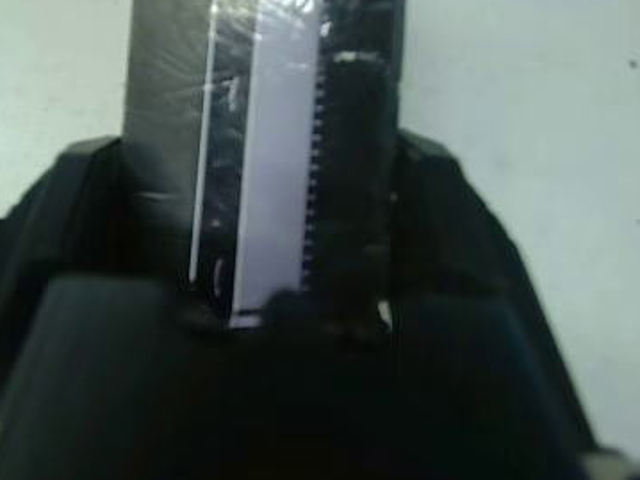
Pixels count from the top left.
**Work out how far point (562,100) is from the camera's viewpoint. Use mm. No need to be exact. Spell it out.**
One hundred sixty-five millimetres.

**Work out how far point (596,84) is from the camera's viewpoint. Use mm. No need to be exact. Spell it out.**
One hundred seventy-one millimetres.

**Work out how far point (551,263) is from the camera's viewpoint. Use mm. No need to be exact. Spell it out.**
One hundred fifty-four millimetres.

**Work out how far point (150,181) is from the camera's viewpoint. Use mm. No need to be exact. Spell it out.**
Ninety-four millimetres.

